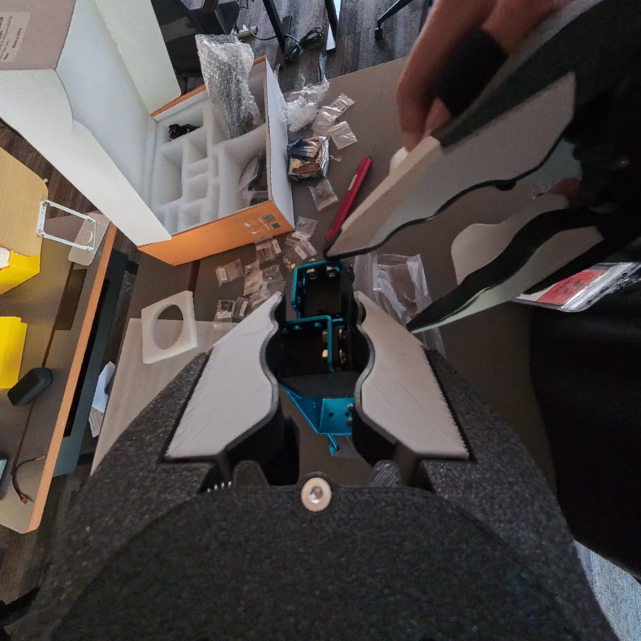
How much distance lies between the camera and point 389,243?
43.8 centimetres

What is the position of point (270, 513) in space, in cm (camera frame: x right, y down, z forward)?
(-0.9, 3.5, 4.9)

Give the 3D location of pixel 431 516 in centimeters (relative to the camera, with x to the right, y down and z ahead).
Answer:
(2.0, 3.5, 4.9)

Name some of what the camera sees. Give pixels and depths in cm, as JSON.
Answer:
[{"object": "orange-and-white box", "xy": [215, 239], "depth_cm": 50.0}, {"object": "red screwdriver", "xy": [350, 194], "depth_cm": 46.2}]

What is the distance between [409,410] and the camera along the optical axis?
7.3 cm

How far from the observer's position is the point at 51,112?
0.262 metres

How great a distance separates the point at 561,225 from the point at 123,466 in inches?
7.27

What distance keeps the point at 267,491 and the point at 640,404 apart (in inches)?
13.55

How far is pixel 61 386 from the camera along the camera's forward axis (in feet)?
3.285

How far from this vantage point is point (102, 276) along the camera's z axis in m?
1.089

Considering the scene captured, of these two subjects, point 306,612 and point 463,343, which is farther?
point 463,343

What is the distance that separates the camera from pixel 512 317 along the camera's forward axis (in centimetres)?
36.1

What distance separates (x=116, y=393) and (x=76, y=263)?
3.087 feet

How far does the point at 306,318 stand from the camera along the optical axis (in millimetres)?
128

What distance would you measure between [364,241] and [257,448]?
9.6cm

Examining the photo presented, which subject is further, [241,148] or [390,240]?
[241,148]

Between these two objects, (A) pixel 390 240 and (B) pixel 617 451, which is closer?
(B) pixel 617 451

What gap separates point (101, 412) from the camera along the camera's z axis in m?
1.270
